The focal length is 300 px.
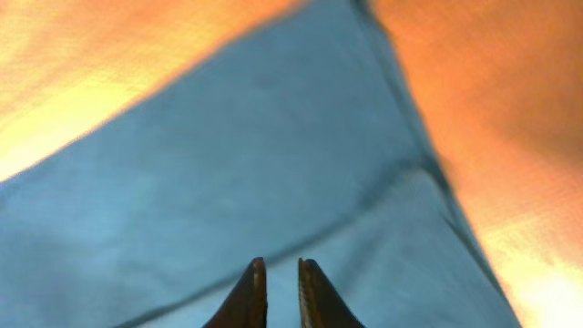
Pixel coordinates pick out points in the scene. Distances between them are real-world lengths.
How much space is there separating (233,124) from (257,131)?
0.076 ft

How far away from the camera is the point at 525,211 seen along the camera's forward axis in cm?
21.3

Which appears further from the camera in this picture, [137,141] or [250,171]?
[137,141]

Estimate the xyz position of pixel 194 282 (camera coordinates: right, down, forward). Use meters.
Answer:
(-0.089, 0.113, 0.276)

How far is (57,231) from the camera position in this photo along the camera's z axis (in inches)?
12.28

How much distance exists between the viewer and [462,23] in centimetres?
21.7

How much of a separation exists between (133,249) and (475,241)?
0.304m

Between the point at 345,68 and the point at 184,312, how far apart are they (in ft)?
0.872

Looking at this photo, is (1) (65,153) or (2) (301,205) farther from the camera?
(1) (65,153)

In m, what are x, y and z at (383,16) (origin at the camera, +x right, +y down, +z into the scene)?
(0.074, -0.114, 0.230)

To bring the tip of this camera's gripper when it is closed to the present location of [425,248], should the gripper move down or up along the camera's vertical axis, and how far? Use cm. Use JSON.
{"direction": "down", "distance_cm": 3.1}

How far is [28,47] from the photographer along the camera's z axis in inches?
12.26

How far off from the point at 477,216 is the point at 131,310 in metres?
0.327

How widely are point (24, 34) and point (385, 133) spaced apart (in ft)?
1.259

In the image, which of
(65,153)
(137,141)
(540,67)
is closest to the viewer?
(540,67)

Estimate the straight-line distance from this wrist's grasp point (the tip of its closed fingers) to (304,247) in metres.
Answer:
0.161

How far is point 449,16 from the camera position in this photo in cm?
21.9

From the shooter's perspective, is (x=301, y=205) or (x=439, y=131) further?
(x=301, y=205)

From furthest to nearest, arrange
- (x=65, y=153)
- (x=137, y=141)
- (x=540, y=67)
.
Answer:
(x=65, y=153) > (x=137, y=141) > (x=540, y=67)

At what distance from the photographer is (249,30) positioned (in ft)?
0.835

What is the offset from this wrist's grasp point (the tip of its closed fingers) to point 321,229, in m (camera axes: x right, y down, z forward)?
(0.027, 0.020, 0.152)

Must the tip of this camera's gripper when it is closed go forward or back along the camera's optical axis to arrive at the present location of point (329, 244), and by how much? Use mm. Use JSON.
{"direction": "forward", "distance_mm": 151}

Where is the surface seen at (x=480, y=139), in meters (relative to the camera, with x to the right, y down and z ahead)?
(0.142, -0.017, 0.217)

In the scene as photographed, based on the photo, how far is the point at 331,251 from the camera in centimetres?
24.5

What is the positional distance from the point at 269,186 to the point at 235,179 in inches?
1.25

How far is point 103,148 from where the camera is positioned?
0.965 feet

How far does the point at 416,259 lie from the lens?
230mm
